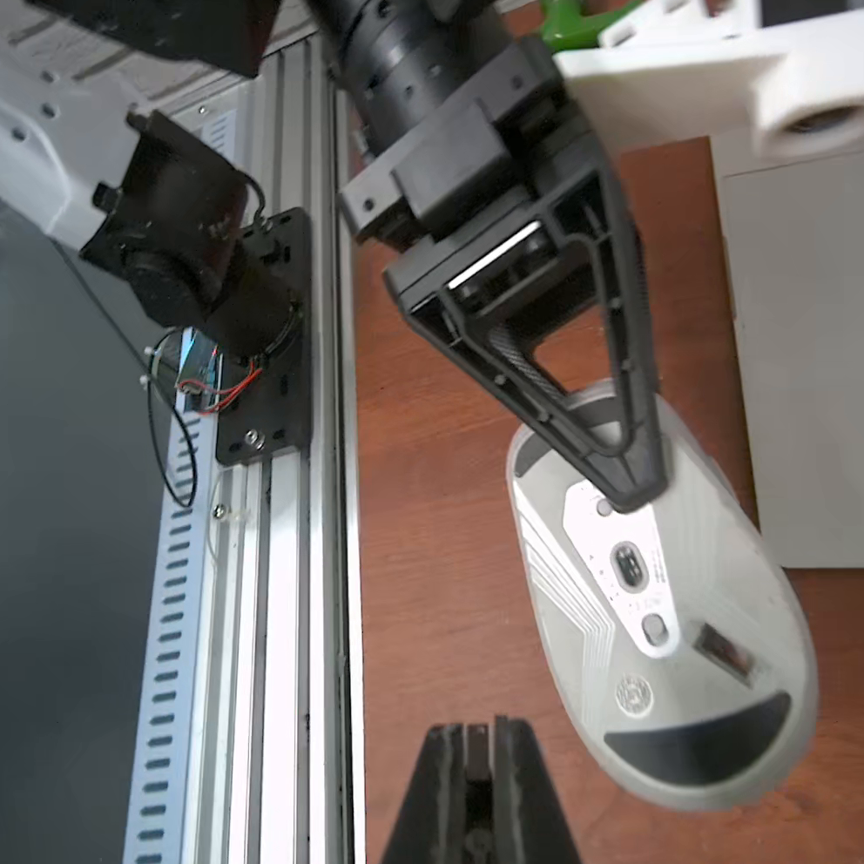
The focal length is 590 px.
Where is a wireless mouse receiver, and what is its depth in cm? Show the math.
Location: (675, 637)
Opposite edges: (541, 638), (785, 577)
Apparent size = sqrt((785 - 541)^2 + (638 - 577)^2) = 252 px
Actual size ≈ 6.3 cm
Distance = focal length * actual size / apparent size = 590 * 6.3 / 252 = 14.8 cm
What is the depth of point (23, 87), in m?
0.273
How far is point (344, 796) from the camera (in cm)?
31.1
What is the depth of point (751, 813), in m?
0.249
